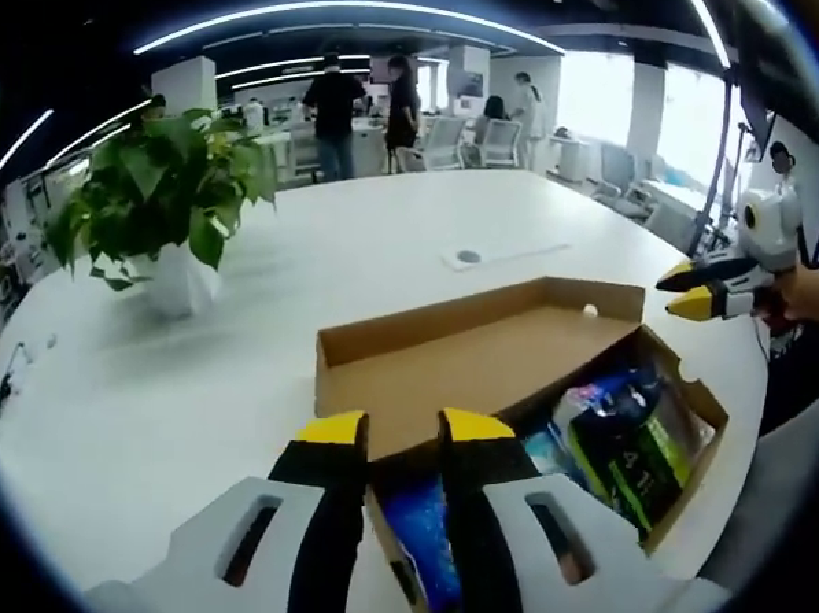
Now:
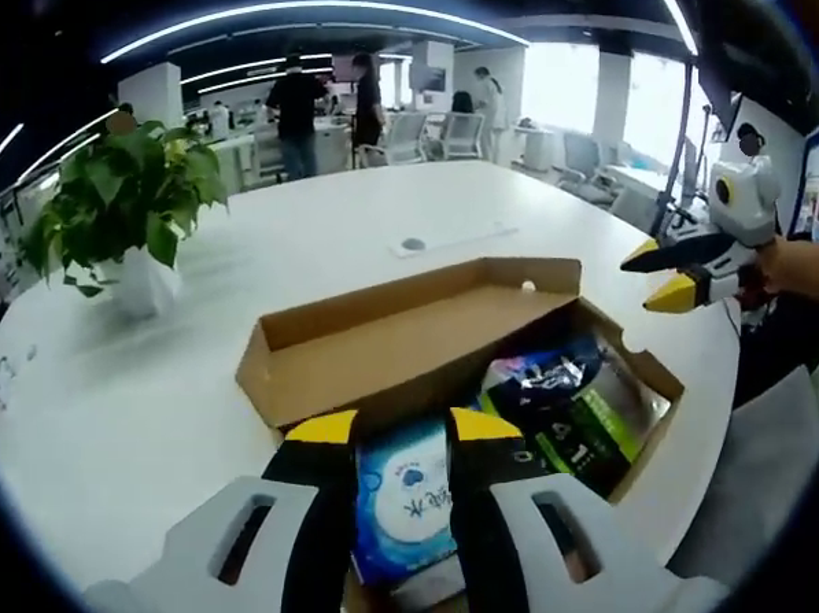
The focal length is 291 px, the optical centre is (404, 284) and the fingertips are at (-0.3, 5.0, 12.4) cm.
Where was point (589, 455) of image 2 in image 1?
[650, 481]
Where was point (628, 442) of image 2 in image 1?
[681, 468]
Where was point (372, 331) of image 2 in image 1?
[436, 350]
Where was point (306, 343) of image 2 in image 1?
[366, 360]
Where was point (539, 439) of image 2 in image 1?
[611, 467]
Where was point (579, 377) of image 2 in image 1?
[643, 406]
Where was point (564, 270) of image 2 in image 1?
[627, 297]
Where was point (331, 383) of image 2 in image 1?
[397, 404]
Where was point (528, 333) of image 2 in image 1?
[600, 362]
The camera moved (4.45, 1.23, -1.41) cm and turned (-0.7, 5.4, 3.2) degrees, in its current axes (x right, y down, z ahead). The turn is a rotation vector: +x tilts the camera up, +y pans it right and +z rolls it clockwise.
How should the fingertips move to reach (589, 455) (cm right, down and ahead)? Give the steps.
Same point in image 1: (650, 481)
Lens distortion: too large to triangulate
Depth ≈ 14.1 cm
Right of the camera ≈ 12.5 cm
Down from the camera ≈ 11.6 cm
From the fingertips = (right, down, depth) - fingertips = (12.5, 11.6, 14.1) - (-0.3, 5.0, 12.4) = (12.8, 6.6, 1.7) cm
Would the fingertips close on that exact spot? no
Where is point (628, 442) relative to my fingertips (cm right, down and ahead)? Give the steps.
Same point in image 1: (681, 468)
Lens distortion: too large to triangulate
Depth ≈ 14.3 cm
Right of the camera ≈ 16.8 cm
Down from the camera ≈ 11.8 cm
From the fingertips = (right, down, depth) - fingertips = (16.8, 11.8, 14.3) - (-0.3, 5.0, 12.4) = (17.1, 6.8, 1.9) cm
Would the fingertips close on that exact spot? no
